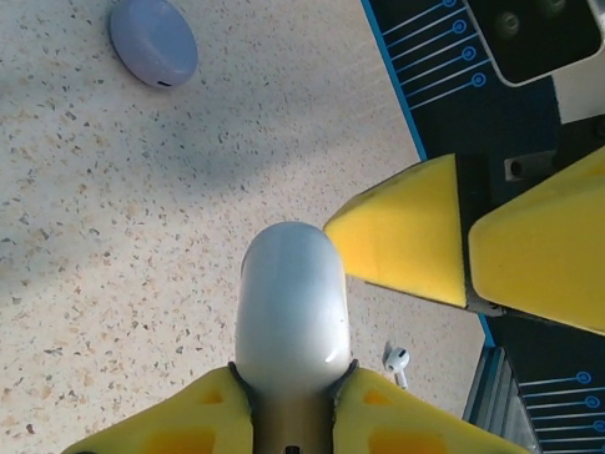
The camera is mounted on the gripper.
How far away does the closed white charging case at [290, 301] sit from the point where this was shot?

roughly 8.2 cm

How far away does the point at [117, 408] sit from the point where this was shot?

roughly 18.6 cm

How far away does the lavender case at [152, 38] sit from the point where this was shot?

roughly 23.3 cm

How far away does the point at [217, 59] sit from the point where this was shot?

roughly 31.0 cm

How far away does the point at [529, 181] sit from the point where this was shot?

roughly 18.6 cm

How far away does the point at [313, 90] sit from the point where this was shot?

roughly 41.8 cm

